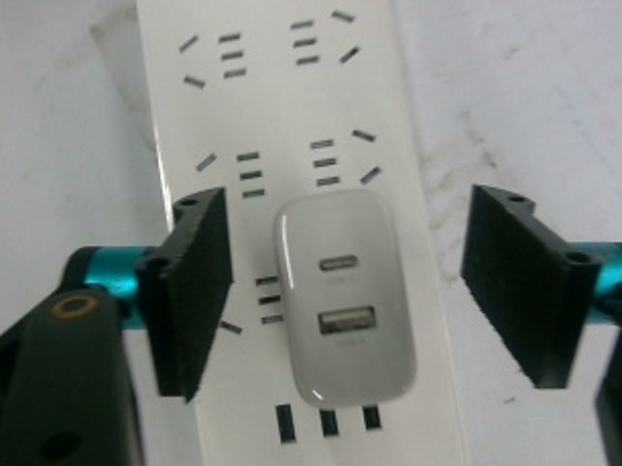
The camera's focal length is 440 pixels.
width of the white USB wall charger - 3.6 centimetres
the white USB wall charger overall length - 6.4 centimetres
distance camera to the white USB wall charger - 13.5 centimetres
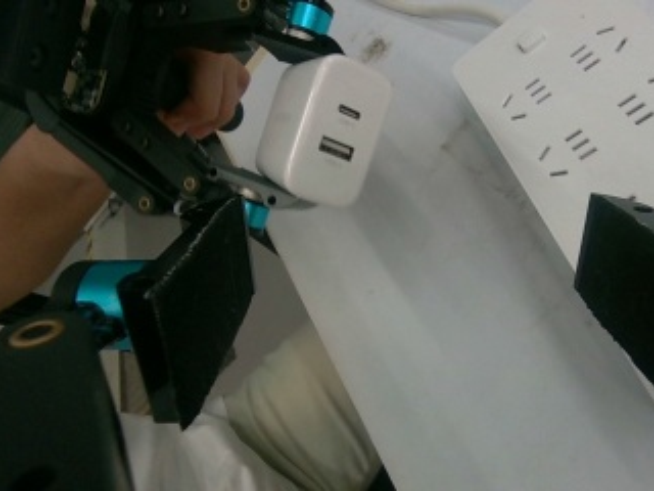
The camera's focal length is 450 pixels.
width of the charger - 4.4 centimetres
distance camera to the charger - 15.5 centimetres
